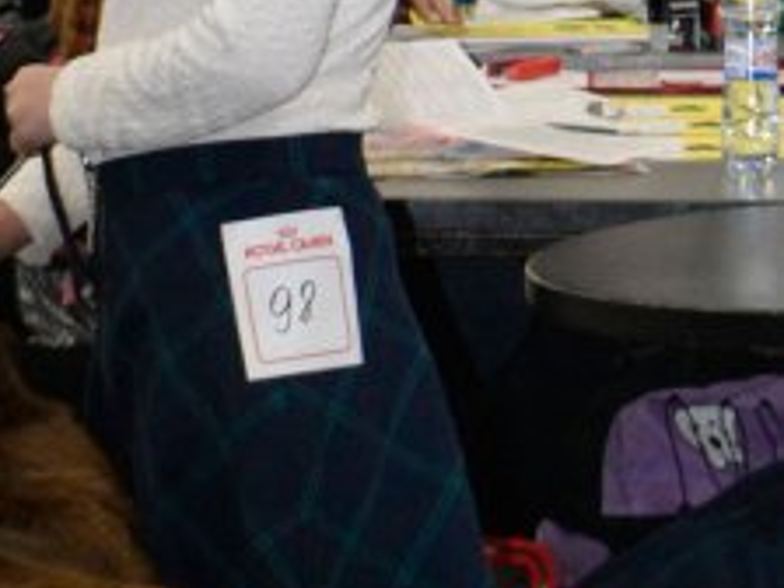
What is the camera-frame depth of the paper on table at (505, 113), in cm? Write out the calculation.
Edge pixels: (372, 93), (674, 136)
Real size across the view ≈ 32.2 cm
Size in the image = √((674 - 372)² + (136 - 93)²) = 305 px
Focal length ≈ 3770 px
Distance = focal length × real size / size in the image = 3770 × 32.2 / 305 = 398.0 cm
